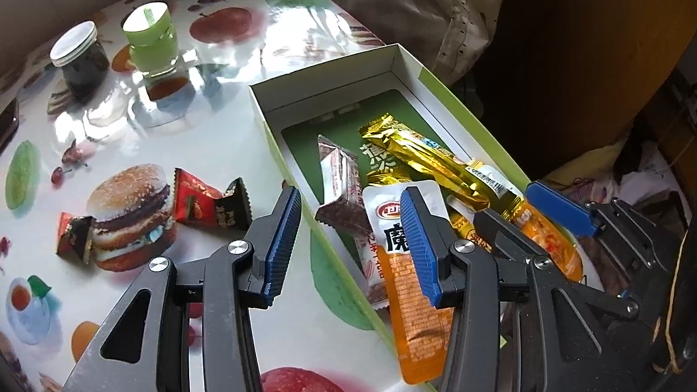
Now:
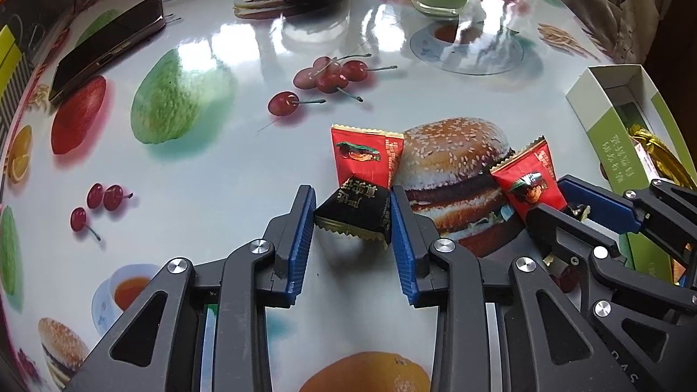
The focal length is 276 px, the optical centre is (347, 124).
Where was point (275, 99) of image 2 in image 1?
[54, 173]
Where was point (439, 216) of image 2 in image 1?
[111, 239]
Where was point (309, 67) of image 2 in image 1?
[69, 147]
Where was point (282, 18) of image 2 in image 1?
[66, 110]
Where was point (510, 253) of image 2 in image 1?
hidden
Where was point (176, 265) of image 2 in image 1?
on the gripper
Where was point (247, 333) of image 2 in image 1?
on the gripper
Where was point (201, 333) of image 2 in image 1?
on the gripper
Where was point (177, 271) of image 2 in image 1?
on the gripper
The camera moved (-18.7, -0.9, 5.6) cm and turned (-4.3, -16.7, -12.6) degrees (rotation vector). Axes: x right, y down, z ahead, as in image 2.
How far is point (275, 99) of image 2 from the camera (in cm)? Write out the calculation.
Match in image 1: (54, 173)
Lens distortion: too large to triangulate
Depth ≈ 16.4 cm
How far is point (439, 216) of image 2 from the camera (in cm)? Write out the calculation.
Match in image 1: (111, 239)
Lens distortion: too large to triangulate
Depth ≈ 12.8 cm
